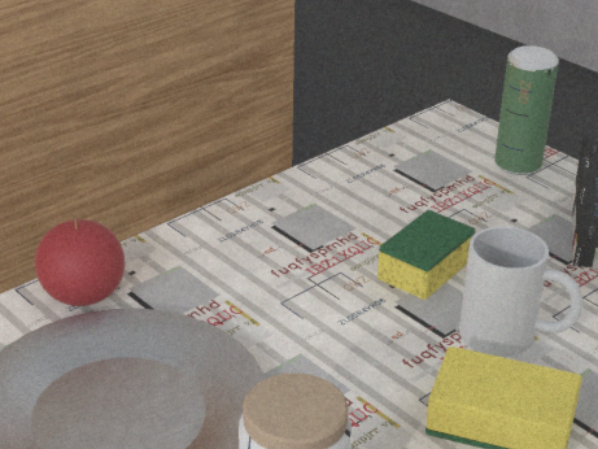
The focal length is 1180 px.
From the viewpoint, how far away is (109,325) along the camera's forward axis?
1057mm

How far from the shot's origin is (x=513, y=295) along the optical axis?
1.015 metres

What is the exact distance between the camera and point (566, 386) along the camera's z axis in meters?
0.958

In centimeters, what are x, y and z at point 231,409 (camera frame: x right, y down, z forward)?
(-5.6, 15.2, 97.0)

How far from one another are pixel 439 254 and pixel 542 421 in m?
0.237

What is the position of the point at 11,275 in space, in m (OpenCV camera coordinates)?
(-0.369, 0.066, 1.510)

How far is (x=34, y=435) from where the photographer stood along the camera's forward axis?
3.116ft

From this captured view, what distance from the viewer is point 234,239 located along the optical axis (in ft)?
3.941

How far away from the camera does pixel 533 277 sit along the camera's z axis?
101.1 cm

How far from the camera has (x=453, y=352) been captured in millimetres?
992

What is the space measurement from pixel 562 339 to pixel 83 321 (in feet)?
1.419

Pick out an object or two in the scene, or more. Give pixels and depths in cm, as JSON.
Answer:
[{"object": "plate", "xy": [110, 410], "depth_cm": 97.6}, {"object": "can", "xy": [526, 109], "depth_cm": 127.0}]

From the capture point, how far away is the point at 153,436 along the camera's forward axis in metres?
0.951
